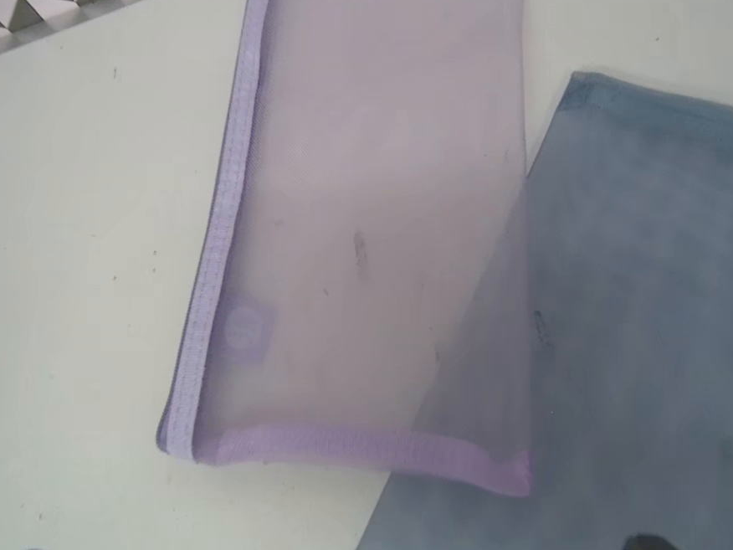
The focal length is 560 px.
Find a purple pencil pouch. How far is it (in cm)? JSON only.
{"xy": [361, 187], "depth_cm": 20.6}
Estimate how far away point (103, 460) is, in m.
0.204
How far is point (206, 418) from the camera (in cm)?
19.3
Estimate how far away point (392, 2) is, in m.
0.238
